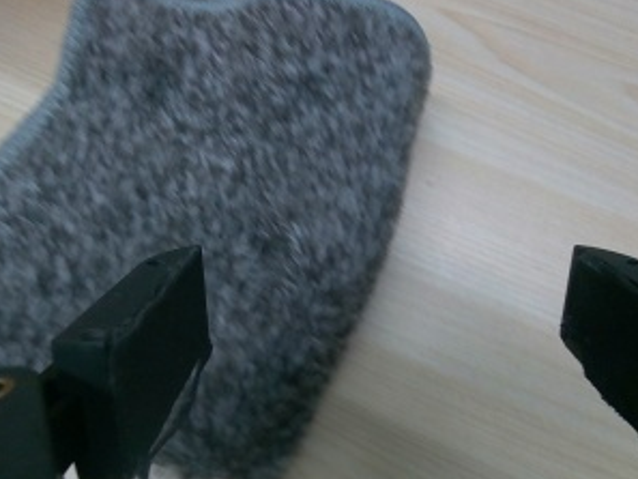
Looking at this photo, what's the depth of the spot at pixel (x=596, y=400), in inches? 5.7 inches
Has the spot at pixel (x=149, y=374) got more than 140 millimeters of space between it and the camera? no
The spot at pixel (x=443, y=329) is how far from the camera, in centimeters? 15.2 centimeters
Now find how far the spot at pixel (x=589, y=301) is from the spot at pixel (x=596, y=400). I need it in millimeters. 79 millimeters
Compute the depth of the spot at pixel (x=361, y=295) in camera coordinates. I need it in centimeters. 15.5 centimeters
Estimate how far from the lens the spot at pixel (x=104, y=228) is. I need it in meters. 0.162 meters
